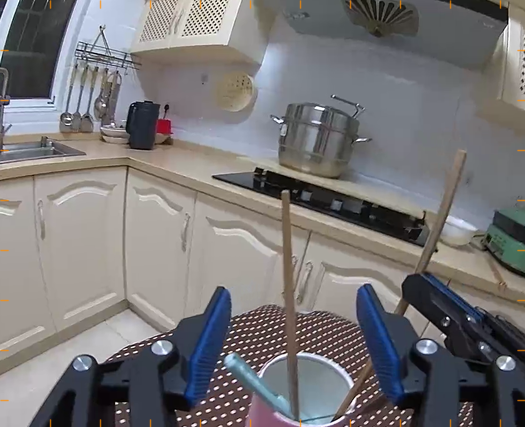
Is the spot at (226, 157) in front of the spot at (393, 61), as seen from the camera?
no
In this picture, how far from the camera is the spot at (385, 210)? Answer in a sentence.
The spot at (385, 210) sits about 0.933 metres away.
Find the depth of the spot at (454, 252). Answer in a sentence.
It's about 0.700 metres away.
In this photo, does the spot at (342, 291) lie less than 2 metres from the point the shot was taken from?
yes
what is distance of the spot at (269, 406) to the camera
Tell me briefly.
Roughly 0.165 metres from the viewpoint.
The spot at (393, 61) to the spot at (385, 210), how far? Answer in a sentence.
The distance is about 0.706 metres.
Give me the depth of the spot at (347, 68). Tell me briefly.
Maybe 1.154 metres.
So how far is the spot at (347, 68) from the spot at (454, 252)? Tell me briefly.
About 0.934 metres apart.
